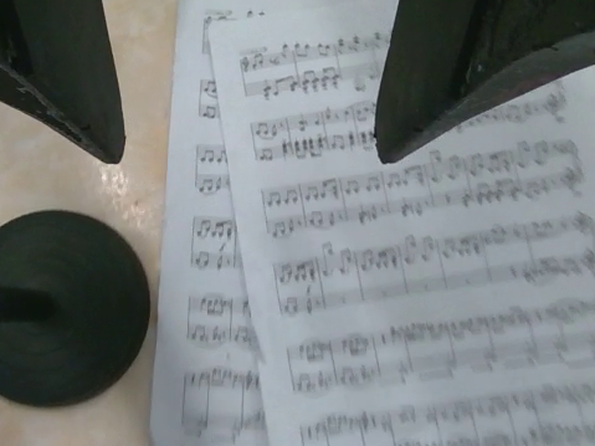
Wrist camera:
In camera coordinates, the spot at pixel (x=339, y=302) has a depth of 29.6 cm.
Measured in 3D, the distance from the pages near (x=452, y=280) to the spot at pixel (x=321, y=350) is 8.1 cm.
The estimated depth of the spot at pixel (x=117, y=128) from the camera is 13.9 cm.
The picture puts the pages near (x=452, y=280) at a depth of 30.1 cm.
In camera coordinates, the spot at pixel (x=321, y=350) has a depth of 29.1 cm.
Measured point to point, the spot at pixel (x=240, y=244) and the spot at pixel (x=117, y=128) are 16.5 cm apart.
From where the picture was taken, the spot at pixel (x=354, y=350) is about 29.2 cm away.
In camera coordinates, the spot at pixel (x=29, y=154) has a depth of 30.5 cm.
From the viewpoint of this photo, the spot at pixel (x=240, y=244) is 29.9 cm away.
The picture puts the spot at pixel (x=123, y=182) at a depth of 30.4 cm.
